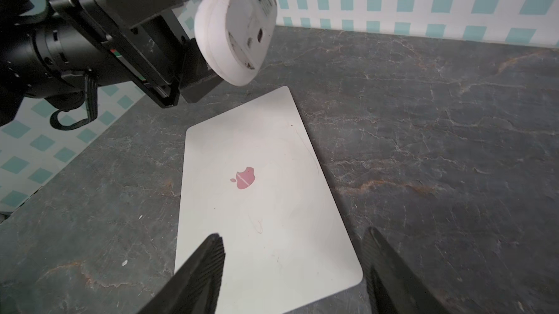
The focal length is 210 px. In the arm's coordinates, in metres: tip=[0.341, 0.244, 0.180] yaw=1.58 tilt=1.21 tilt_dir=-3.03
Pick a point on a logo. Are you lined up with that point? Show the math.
Logo: at (244, 178)
Going straight down, the gripper lands at: (332, 297)
Offset right in the picture ≈ -0.111 m
Offset up in the picture ≈ 0.134 m
Picture right, in the arm's axes = (cos(yaw), sin(yaw)) = (cos(1.58), sin(1.58)) = (-0.009, 1.000)
Picture up, in the arm's axes = (-sin(yaw), cos(yaw)) = (-1.000, -0.009)
Move = offset right · picture right + offset up · picture up = -0.111 · (-0.009, 1.000) + 0.134 · (-1.000, -0.009) = (-0.133, -0.112) m
Target = tip + move = (0.341, 0.244) + (-0.133, -0.112) = (0.208, 0.132) m
Distance to move = √((-0.133)² + (-0.112)²) = 0.174 m
Lined up (within 0.02 m)? 0.174 ≥ 0.02, so no
